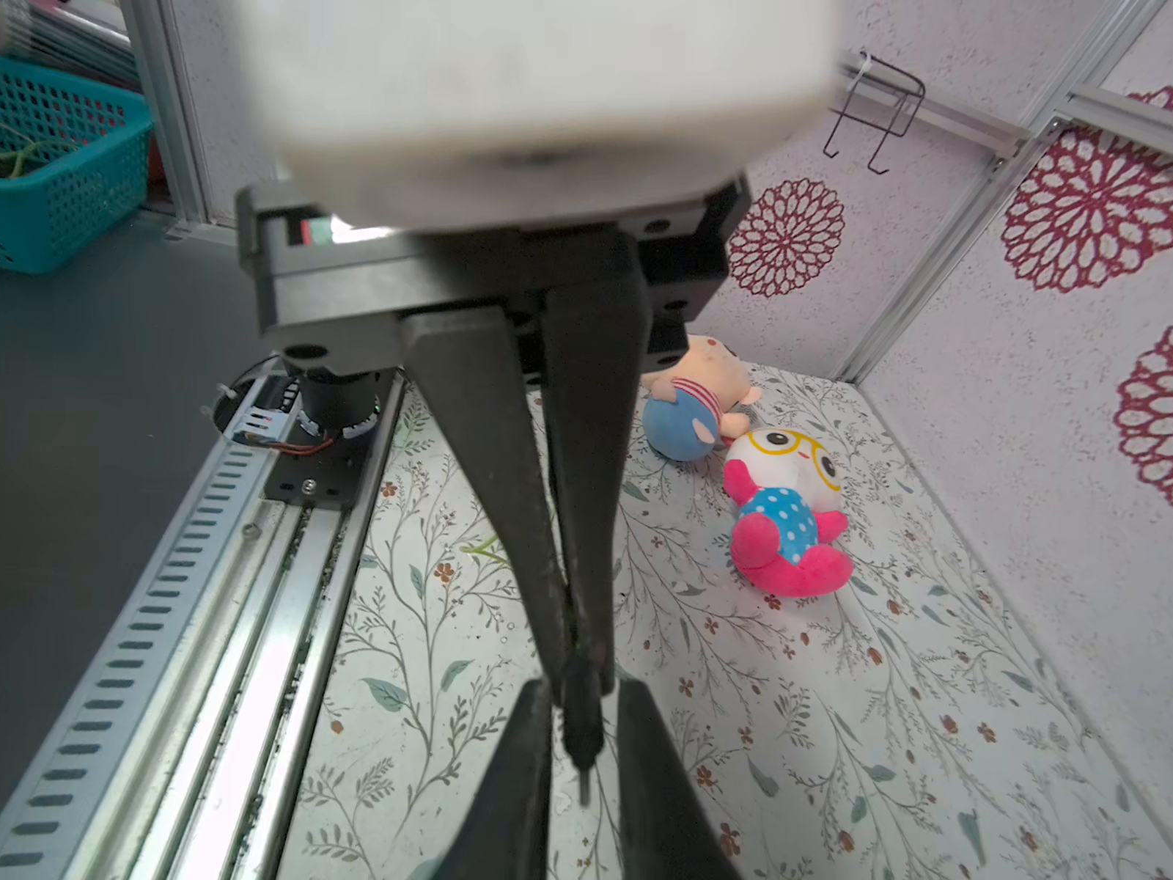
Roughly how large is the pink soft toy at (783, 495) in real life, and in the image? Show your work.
Physical size ≈ 17.1 cm
Endpoints: (776, 428), (796, 597)
Apparent size = √((796 - 776)² + (597 - 428)²) = 170 px
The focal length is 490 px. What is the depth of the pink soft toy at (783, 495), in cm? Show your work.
Distance from the camera = focal length · physical size / apparent size = 490 · 17.1 / 170 = 49.3 cm
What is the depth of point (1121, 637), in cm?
51.4
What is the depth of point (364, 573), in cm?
39.0
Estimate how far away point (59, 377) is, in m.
0.43
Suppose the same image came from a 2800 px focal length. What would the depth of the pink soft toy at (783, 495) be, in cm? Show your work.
Distance from the camera = focal length · physical size / apparent size = 2800 · 17.1 / 170 = 281.6 cm
